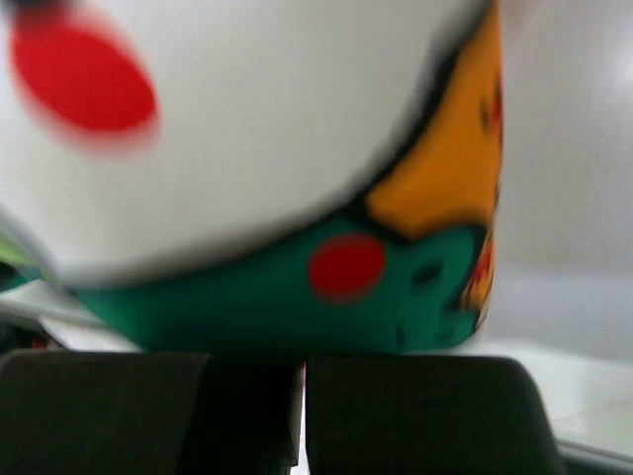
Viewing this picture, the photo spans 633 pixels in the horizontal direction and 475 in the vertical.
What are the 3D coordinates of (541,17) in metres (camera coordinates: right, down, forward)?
(0.040, -0.040, 0.071)

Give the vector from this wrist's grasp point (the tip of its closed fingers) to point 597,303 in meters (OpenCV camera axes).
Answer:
(0.085, 0.001, -0.037)

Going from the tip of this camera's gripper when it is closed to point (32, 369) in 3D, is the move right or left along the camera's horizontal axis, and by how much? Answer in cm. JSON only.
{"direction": "left", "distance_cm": 1.9}

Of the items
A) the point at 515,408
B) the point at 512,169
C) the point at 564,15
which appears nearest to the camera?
the point at 515,408

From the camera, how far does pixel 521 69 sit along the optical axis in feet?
0.255

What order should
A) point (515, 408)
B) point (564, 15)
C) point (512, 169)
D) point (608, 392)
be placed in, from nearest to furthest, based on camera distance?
point (515, 408), point (564, 15), point (512, 169), point (608, 392)

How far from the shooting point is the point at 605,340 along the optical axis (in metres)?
0.121

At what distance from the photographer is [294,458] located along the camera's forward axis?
3.04 inches

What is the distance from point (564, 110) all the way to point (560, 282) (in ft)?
0.178

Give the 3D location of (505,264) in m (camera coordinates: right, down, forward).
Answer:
(0.053, 0.009, 0.114)

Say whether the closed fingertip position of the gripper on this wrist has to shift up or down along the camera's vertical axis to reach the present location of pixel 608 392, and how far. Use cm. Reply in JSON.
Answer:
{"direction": "down", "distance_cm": 3.7}

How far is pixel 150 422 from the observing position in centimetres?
3.0

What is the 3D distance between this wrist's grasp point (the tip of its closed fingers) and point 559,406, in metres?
0.113

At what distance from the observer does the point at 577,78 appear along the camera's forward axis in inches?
2.96

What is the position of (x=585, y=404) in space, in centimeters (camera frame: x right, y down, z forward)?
(10.0, 6.6, 14.8)

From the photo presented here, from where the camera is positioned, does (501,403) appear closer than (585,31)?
Yes

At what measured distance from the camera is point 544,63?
7.5cm

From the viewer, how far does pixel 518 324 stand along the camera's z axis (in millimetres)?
131

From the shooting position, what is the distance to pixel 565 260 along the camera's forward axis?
0.106 metres

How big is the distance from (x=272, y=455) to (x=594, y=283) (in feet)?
0.318

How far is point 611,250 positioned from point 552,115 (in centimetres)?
4.2

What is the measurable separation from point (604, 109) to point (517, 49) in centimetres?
2.1

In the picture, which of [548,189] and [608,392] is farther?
[608,392]

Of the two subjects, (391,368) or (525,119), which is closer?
(391,368)

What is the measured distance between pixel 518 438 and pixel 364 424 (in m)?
0.012

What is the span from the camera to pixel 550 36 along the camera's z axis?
7.2 centimetres
